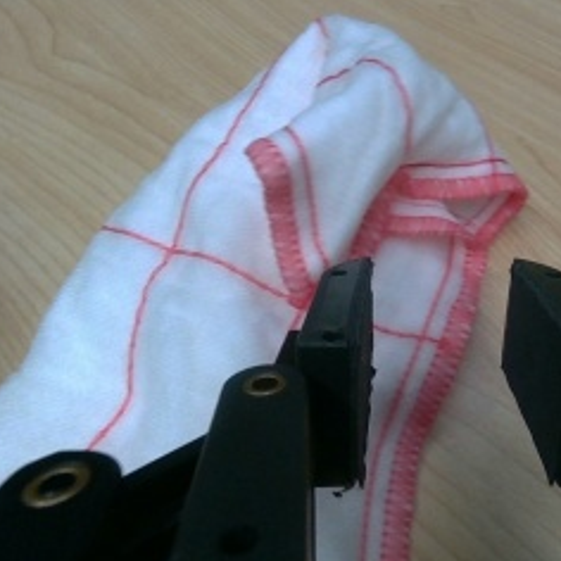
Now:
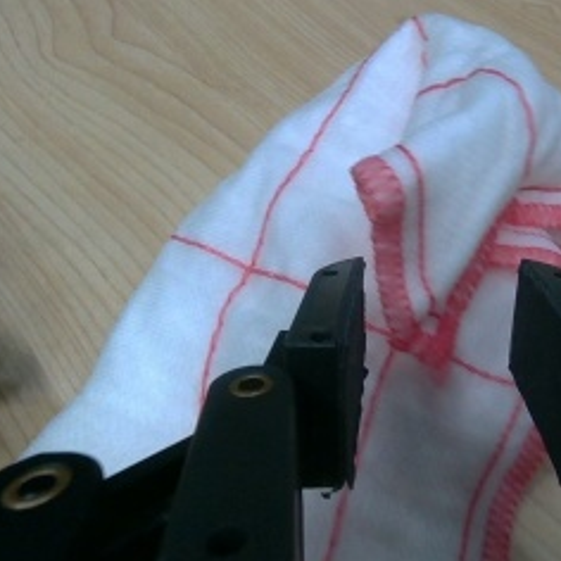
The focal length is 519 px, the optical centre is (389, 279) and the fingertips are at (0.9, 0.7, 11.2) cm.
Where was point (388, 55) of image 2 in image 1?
[296, 55]
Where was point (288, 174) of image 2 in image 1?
[205, 164]
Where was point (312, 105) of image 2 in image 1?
[231, 103]
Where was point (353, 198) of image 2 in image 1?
[260, 181]
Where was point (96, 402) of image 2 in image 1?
[30, 377]
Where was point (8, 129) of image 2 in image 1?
out of view
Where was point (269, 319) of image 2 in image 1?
[187, 292]
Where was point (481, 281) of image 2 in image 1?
[379, 248]
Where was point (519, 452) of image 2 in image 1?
[417, 397]
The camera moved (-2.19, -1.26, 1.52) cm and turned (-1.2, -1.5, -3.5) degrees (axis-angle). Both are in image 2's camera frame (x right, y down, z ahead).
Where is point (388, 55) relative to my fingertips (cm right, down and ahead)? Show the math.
Same point in image 1: (296, 55)
Lens distortion: small
Corrected for the turn = (296, 55) rotated by (1.2, 1.5, 3.5) degrees = (323, 38)
Shift in x = 323 − 388 = -65 px
Pixels from centre = 323 − 389 = -66 px
Depth = (focal length × move right − pixels from centre × move ahead) ÷ shift = (519 × (-2.19) − (-66) × 1.52) ÷ (-65) = (-1136.61 − (-100.32)) ÷ (-65) = -1036.29 ÷ (-65) = 15.9 cm
Right of the camera = (x − centre x) × depth ÷ focal length = (388 − 389) × 15.9 ÷ 519 = 0.0 cm
Down from the camera = (y − centre y) × depth ÷ focal length = (55 − 279) × 15.9 ÷ 519 = -6.9 cm
From the fingertips = (right, down, depth) − fingertips = (0.0, -6.9, 15.9) − (0.9, 0.7, 11.2) = (-0.9, -7.6, 4.7) cm
Between the fingers? no
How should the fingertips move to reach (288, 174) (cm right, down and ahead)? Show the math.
Same point in image 1: (205, 164)
Lens distortion: small
Corrected for the turn = (205, 164) rotated by (1.2, 1.5, 3.5) degrees = (227, 143)
Shift in x = 227 − 288 = -61 px
Pixels from centre = 227 − 389 = -162 px
Depth = (focal length × move right − pixels from centre × move ahead) ÷ shift = (519 × (-2.19) − (-162) × 1.52) ÷ (-61) = (-1136.61 − (-246.24)) ÷ (-61) = -890.37 ÷ (-61) = 14.6 cm
Right of the camera = (x − centre x) × depth ÷ focal length = (288 − 389) × 14.6 ÷ 519 = -2.8 cm
Down from the camera = (y − centre y) × depth ÷ focal length = (174 − 279) × 14.6 ÷ 519 = -3.0 cm
From the fingertips = (right, down, depth) − fingertips = (-2.8, -3.0, 14.6) − (0.9, 0.7, 11.2) = (-3.7, -3.7, 3.4) cm
Between the fingers? no
